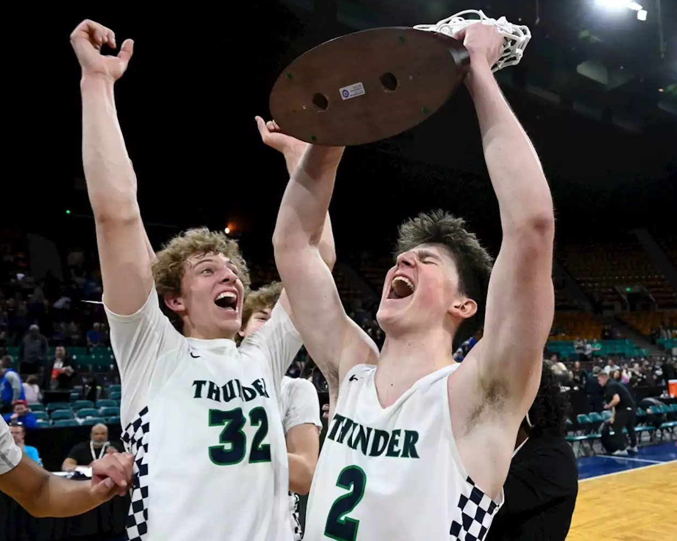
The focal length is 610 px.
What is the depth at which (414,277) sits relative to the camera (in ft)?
5.24

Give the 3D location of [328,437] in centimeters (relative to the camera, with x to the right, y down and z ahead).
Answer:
(-2, 42, 152)

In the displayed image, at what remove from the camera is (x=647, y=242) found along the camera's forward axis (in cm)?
2154

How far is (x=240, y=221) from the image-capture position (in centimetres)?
1797

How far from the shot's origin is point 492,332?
1.30 meters

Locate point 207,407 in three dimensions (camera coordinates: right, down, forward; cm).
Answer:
(-37, 38, 170)

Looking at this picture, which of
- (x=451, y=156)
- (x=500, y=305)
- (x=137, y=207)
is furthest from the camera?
(x=451, y=156)

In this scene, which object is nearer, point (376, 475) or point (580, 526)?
point (376, 475)

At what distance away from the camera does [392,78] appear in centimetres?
137

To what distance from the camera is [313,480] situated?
1480 millimetres

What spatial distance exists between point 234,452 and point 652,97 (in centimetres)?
1351

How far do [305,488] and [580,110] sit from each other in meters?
12.4

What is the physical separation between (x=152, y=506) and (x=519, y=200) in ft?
3.93

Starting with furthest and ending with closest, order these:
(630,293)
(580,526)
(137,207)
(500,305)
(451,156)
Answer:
(630,293)
(451,156)
(580,526)
(137,207)
(500,305)

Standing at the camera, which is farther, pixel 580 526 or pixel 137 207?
pixel 580 526

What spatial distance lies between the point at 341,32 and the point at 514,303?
29.8ft

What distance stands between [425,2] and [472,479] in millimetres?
8949

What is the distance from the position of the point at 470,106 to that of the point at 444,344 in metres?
10.6

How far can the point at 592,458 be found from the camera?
10.2 m

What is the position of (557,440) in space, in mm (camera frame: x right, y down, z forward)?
(866, 673, 2403)

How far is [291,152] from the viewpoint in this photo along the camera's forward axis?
2131mm

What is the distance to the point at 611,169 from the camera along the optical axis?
602 inches

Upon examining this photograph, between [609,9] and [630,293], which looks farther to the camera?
[630,293]
